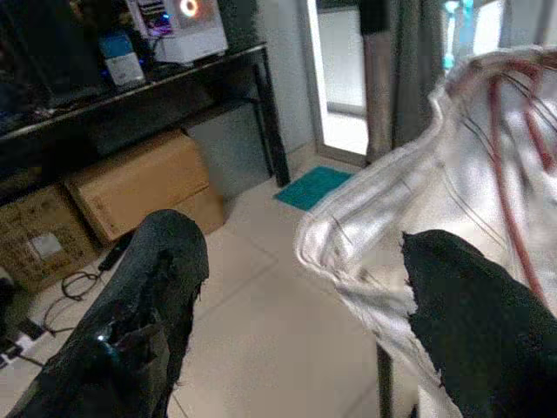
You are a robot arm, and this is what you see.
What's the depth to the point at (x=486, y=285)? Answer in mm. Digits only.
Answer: 73
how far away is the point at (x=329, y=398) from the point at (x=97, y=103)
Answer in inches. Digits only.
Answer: 41.6
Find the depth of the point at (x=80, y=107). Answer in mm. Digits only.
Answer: 1054
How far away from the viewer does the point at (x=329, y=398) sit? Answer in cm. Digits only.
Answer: 85.7
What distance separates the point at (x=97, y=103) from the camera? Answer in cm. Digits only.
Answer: 106.5
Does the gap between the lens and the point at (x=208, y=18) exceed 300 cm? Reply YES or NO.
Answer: NO.
